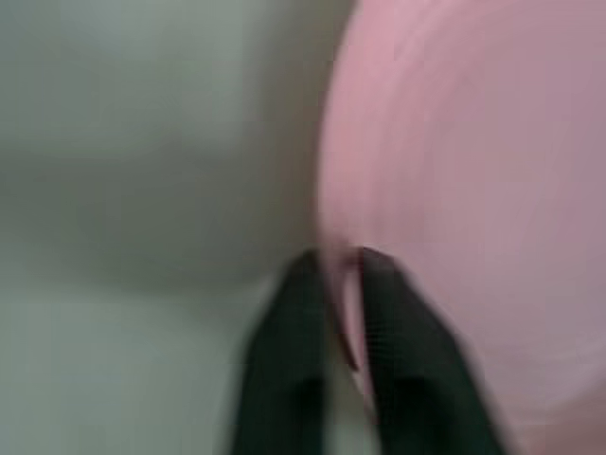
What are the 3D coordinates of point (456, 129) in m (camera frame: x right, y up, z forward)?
(0.045, 0.029, 0.108)

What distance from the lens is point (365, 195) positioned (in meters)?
0.099

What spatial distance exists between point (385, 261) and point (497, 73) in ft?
0.234

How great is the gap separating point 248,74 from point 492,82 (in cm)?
7.3

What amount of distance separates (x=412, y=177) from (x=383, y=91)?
2.6 cm

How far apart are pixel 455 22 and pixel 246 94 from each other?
0.063 m

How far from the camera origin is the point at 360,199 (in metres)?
0.098

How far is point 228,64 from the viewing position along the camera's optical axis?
0.088m

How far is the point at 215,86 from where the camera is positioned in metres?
0.088

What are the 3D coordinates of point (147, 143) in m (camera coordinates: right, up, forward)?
(-0.036, 0.020, 0.086)

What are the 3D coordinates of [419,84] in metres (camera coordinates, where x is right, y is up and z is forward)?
(0.031, 0.039, 0.100)

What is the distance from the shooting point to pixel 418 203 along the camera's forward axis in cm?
10.8

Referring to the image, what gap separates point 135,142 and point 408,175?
2.80 inches

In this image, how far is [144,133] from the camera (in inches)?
3.37

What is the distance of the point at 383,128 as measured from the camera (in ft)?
0.321

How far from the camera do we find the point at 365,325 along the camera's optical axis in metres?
0.075

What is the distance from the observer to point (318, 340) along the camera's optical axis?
68mm
